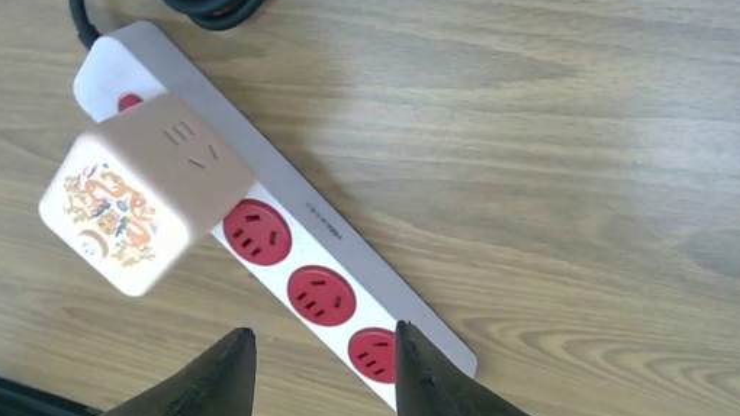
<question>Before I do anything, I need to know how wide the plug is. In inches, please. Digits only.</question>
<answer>3</answer>
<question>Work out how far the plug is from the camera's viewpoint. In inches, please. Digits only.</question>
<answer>8</answer>
